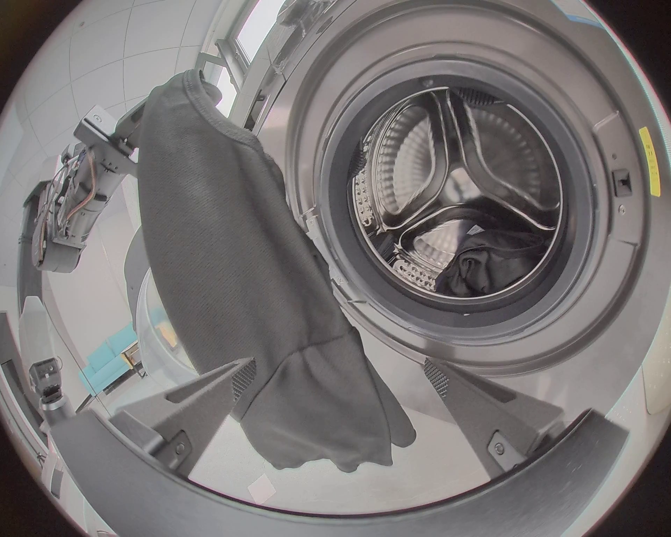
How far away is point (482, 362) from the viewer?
7.21 inches

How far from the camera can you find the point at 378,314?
0.305 meters

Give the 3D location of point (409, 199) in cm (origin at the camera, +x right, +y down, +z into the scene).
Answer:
(19.8, -18.4, 45.1)

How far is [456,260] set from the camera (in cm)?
25.7

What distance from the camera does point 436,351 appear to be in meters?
0.249

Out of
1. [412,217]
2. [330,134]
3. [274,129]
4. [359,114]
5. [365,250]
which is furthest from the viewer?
[412,217]

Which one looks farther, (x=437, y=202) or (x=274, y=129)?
(x=437, y=202)

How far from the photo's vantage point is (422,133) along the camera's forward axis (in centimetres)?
34.5

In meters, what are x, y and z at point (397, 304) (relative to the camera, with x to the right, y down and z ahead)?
(0.098, 0.058, 0.278)

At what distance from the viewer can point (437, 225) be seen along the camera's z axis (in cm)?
43.0

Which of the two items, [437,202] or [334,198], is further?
[437,202]

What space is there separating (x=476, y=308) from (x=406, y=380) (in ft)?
0.660

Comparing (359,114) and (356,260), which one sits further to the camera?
(356,260)

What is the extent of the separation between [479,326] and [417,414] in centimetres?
33.4

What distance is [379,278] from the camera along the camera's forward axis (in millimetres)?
314

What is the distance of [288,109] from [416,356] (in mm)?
428

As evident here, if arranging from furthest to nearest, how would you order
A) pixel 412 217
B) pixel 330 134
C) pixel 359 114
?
pixel 412 217, pixel 330 134, pixel 359 114

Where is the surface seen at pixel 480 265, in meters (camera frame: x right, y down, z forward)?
(0.214, -0.004, 0.226)

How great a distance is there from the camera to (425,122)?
0.328 m

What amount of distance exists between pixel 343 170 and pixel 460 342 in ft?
0.930

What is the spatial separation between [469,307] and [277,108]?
41.9cm

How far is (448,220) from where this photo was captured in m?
0.398

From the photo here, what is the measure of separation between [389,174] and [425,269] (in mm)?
289
